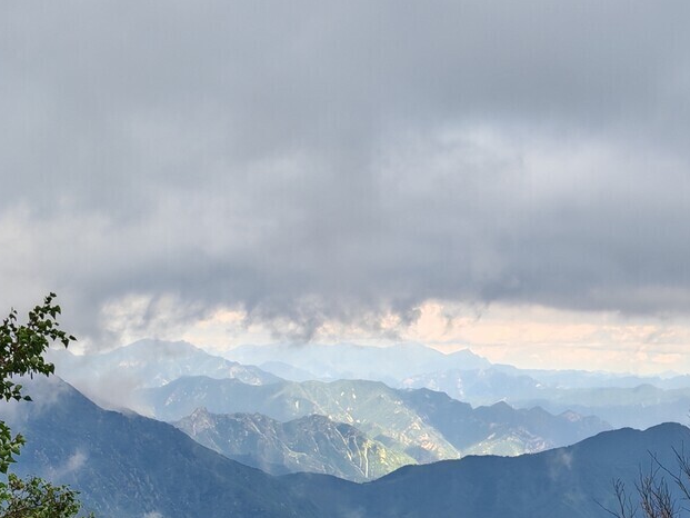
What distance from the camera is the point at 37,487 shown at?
1192 inches

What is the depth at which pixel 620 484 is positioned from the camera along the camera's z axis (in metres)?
22.3

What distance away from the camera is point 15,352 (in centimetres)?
1628

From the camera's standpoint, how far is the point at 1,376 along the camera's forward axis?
16123 millimetres

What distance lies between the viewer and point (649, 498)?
20246mm

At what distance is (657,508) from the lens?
2082cm

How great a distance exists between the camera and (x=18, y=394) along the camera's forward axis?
1634cm

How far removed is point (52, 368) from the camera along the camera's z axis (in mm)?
15793
